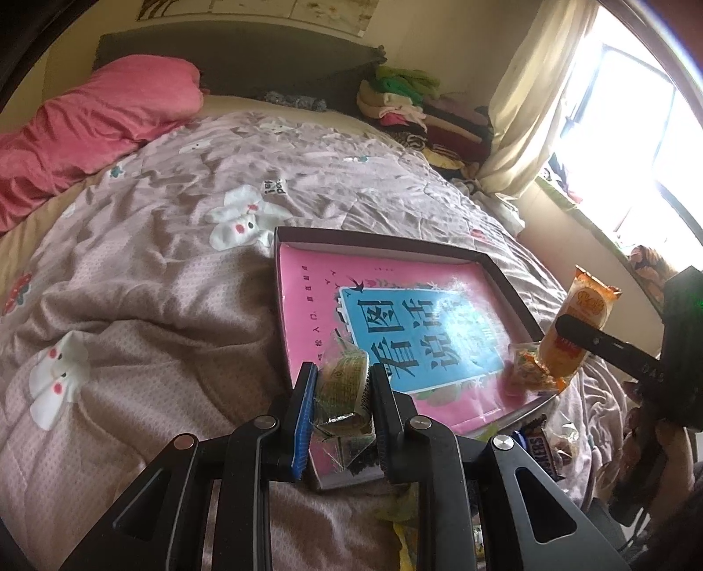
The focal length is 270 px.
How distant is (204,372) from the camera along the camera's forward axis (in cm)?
16.7

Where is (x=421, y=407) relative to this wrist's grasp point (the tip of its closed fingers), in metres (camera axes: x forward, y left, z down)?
(0.066, -0.059, 0.049)

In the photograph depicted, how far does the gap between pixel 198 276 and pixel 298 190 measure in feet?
0.859

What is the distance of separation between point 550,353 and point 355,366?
0.584ft

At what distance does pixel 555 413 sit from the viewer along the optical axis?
0.228 m

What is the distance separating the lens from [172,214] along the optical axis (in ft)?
0.833

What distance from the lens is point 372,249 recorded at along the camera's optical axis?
304mm

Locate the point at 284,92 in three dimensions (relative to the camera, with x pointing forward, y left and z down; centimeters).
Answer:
(136.6, 40.7, -137.2)

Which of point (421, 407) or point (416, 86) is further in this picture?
point (416, 86)

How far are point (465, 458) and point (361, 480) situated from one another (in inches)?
3.22

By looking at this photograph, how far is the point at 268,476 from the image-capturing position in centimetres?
6.5

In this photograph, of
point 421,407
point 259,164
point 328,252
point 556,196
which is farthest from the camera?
point 556,196

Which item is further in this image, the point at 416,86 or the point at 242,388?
the point at 416,86

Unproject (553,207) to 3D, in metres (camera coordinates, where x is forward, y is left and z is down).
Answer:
(1.337, -1.385, -0.623)

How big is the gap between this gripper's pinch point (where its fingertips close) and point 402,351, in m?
0.112

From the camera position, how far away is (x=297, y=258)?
0.865 feet

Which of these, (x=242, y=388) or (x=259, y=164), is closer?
(x=242, y=388)

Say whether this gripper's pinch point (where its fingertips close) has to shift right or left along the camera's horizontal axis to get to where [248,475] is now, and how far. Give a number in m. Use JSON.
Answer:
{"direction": "left", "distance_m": 0.025}

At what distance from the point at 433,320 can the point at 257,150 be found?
0.468 m

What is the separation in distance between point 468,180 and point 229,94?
1.657 m

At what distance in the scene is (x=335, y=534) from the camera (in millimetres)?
107

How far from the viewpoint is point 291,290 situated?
9.23 inches

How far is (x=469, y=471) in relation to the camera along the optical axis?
0.203ft

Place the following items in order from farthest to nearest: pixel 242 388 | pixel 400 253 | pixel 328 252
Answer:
pixel 400 253
pixel 328 252
pixel 242 388

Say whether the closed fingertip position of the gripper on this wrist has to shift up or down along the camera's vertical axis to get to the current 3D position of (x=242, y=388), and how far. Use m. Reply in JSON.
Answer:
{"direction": "down", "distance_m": 0.023}

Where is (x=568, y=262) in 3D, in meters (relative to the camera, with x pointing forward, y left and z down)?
(1.274, -1.401, -0.243)
